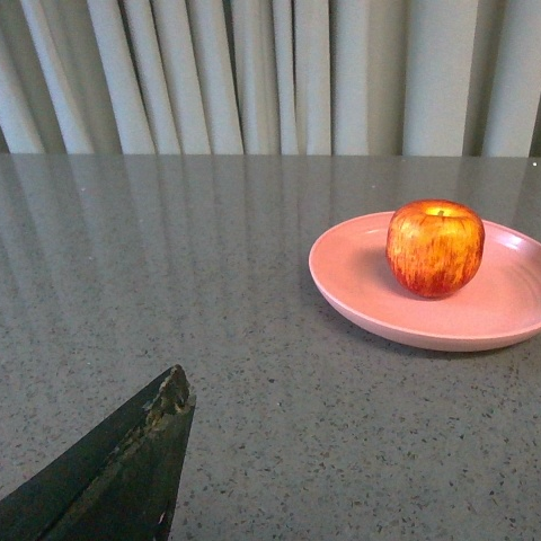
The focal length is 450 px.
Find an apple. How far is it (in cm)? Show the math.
Pixel: (435, 236)
Opposite edges: (386, 248), (482, 248)
Apparent size = 482 - 386 = 96 px
Physical size: about 6.8 cm
Depth = focal length * physical size / apparent size = 450 * 6.8 / 96 = 31.9 cm
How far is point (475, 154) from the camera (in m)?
0.749
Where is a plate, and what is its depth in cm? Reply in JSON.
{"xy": [521, 290], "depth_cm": 34.5}
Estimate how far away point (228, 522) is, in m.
0.193
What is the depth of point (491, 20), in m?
0.635
